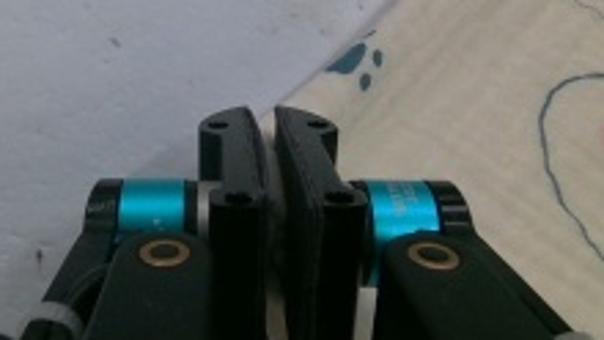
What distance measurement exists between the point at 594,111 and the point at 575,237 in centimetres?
3.7

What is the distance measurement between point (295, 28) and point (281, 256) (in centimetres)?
6.5

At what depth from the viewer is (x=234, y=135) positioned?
92mm

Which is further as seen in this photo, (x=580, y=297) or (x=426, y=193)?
(x=580, y=297)

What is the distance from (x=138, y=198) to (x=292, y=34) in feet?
0.228

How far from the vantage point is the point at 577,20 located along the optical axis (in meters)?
0.161

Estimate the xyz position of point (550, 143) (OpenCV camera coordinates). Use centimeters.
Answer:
(5.3, -0.6, 14.1)

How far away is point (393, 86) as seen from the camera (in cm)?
12.6

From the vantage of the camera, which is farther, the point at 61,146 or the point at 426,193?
the point at 61,146

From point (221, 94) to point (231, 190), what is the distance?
0.051m

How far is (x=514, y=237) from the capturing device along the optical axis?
114mm

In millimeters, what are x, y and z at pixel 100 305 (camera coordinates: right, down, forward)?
(-21, 14, 60)

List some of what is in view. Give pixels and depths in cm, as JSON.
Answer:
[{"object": "cloth", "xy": [583, 78], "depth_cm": 14.7}]

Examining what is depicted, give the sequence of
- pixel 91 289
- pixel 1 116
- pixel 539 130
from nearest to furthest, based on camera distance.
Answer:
pixel 91 289
pixel 1 116
pixel 539 130

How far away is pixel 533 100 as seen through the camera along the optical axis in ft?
0.489

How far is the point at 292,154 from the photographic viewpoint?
89 mm

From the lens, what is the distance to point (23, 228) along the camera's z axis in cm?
10.2

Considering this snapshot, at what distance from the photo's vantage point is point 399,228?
8.3 cm
